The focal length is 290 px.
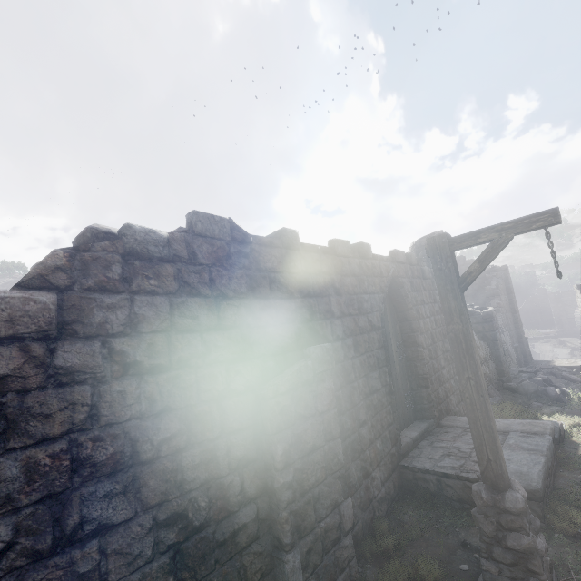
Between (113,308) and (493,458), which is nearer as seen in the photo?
(113,308)

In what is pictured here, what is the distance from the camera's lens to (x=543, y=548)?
12.0 feet

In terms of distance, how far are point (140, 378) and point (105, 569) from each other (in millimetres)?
1524

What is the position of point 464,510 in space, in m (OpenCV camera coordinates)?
(3.25, 4.12, 5.44)

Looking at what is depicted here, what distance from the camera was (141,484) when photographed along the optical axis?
272 centimetres

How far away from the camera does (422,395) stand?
26.1ft

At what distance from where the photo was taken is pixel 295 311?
184 inches

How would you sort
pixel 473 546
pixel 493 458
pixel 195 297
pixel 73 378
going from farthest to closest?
pixel 473 546
pixel 493 458
pixel 195 297
pixel 73 378

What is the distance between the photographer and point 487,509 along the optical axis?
3.85 m

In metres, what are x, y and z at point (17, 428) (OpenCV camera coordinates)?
(-2.09, 1.05, 2.22)

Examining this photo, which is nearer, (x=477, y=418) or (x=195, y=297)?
(x=195, y=297)

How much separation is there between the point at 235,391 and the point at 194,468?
2.95 ft

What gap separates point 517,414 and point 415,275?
19.5ft

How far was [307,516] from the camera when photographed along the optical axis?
373 cm

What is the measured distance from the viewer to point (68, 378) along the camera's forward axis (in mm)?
2500

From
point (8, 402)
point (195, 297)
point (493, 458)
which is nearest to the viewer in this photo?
point (8, 402)

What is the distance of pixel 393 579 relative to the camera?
390 cm

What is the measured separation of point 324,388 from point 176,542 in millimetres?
2475

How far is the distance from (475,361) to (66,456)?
4728 millimetres

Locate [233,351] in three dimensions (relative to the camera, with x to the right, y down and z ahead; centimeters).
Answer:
(-73, 79, 374)

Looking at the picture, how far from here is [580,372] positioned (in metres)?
17.5

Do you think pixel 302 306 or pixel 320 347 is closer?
pixel 320 347

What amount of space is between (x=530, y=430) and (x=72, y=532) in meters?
8.66
